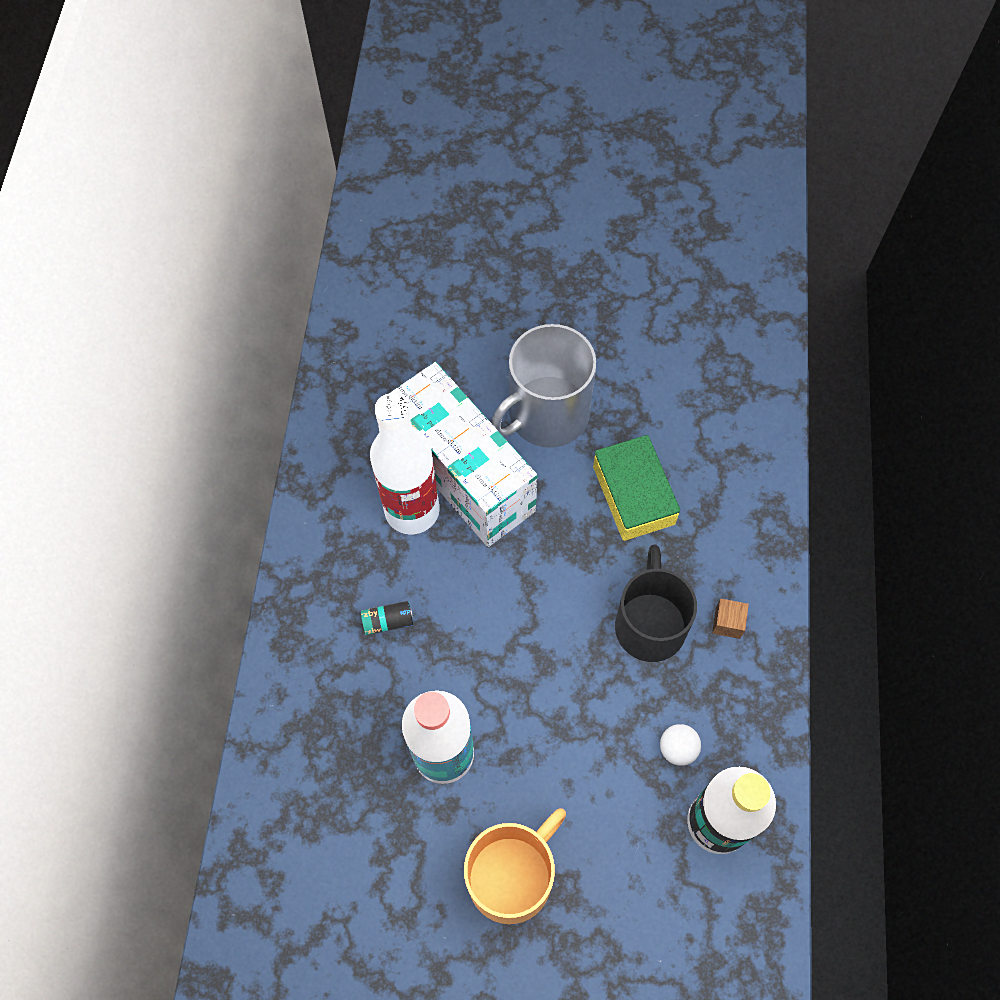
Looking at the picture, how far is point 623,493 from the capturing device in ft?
4.00

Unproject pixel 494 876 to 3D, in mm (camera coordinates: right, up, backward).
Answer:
(-5, -358, -1099)

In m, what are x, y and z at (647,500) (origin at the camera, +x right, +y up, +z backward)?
(0.155, -0.001, -1.215)

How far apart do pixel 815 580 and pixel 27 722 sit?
4.470 ft

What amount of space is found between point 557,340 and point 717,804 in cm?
51.5

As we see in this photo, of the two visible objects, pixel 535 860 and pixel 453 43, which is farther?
pixel 453 43

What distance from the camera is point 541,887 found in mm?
1094

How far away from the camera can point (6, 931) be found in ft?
3.44

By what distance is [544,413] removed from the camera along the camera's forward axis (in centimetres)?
121.2

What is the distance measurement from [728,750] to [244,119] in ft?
3.37

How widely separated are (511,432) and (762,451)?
11.00 inches

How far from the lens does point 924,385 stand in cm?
182.1

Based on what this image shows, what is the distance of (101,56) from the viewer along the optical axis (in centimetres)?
108.4

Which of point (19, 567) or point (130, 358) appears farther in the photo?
point (130, 358)

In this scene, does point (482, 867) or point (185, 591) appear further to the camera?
point (185, 591)

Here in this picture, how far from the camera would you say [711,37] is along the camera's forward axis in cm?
152.3

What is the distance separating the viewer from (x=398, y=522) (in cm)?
121.9
